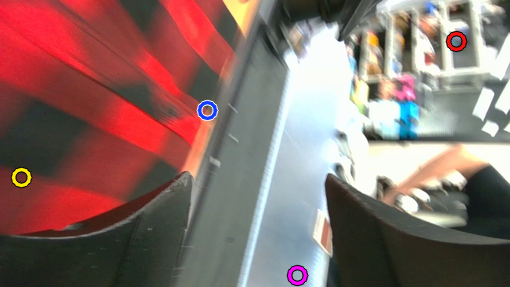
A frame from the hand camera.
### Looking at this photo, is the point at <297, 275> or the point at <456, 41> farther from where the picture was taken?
point at <456, 41>

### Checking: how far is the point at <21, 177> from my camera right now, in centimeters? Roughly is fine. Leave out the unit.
14

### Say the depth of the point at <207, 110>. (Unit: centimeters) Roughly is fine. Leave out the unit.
28

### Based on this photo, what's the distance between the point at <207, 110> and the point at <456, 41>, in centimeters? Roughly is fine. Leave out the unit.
491

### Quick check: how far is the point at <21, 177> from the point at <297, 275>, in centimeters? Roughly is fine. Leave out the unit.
49

